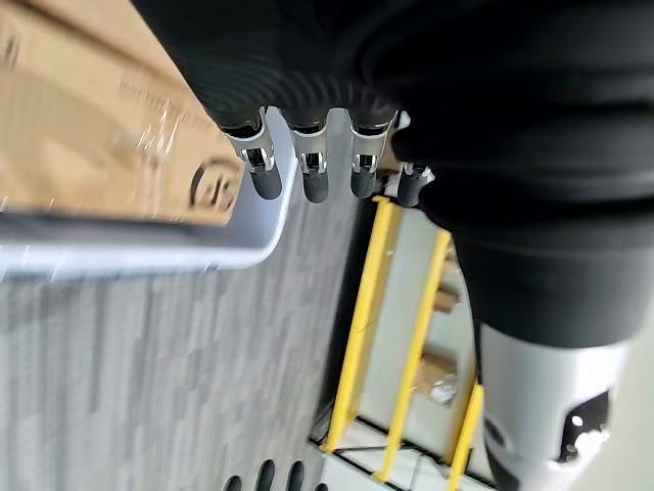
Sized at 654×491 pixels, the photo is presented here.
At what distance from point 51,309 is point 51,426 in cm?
22.9

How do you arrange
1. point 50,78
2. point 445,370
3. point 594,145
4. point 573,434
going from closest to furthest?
1. point 594,145
2. point 573,434
3. point 50,78
4. point 445,370

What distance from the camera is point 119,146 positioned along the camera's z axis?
239 millimetres

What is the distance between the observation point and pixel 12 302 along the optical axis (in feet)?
1.59

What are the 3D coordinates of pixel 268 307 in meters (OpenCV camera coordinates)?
(-0.220, 0.145, 1.065)

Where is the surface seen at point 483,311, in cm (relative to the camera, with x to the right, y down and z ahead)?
(3.0, 0.9, 6.4)

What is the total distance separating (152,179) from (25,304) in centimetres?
42.2

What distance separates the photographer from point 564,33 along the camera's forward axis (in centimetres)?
3.8

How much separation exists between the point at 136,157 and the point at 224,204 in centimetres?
10.6

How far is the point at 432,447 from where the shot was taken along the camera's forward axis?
1.62m

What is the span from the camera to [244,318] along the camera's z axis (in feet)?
3.21

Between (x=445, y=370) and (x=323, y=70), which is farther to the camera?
(x=445, y=370)

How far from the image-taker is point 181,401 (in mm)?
852

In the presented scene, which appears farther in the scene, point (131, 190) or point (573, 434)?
point (131, 190)

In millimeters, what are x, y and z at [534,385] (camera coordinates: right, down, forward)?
(38, 23, 61)

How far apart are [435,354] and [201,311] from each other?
1.15 metres

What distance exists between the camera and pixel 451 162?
5.4 centimetres

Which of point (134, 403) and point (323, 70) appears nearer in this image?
point (323, 70)

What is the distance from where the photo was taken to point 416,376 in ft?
5.12

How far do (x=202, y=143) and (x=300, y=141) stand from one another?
0.20m

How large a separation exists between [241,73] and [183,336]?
836 millimetres

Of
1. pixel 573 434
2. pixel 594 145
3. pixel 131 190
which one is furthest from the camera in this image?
pixel 131 190

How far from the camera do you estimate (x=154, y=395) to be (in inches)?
30.43
